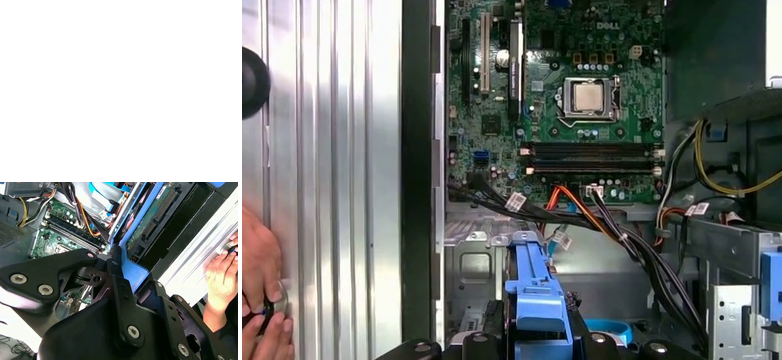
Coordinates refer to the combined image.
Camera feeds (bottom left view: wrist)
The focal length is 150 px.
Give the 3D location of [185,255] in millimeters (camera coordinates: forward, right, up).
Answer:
(408, 185, 41)

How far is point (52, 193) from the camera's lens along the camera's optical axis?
0.304 meters

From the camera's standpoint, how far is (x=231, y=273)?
358 millimetres

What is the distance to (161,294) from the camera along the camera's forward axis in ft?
0.367

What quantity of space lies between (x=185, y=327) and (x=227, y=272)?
34.5 centimetres

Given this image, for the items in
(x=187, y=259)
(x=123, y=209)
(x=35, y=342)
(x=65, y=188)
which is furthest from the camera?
(x=187, y=259)

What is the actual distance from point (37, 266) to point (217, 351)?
107mm

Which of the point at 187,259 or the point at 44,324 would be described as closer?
the point at 44,324

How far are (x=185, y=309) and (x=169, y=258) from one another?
125mm

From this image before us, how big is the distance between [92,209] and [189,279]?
13.37 inches

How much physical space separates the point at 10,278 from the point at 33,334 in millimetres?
26

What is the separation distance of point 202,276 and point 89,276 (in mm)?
428

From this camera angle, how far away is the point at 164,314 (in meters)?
0.085

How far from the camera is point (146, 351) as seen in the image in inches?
2.57

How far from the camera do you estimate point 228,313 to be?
21.89 inches

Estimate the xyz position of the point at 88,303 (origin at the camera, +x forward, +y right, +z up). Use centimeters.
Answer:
(47.8, -9.7, -11.0)

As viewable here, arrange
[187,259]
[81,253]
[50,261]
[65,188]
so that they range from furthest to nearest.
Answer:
[187,259] > [65,188] > [81,253] > [50,261]

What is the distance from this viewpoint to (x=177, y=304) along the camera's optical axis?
113 millimetres

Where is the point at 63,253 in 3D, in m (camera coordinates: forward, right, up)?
(0.096, -0.036, 0.011)

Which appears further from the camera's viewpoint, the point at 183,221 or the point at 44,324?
the point at 183,221

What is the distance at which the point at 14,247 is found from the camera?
30.3 cm

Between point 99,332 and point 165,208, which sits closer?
point 99,332

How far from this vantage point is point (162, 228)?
0.422 ft
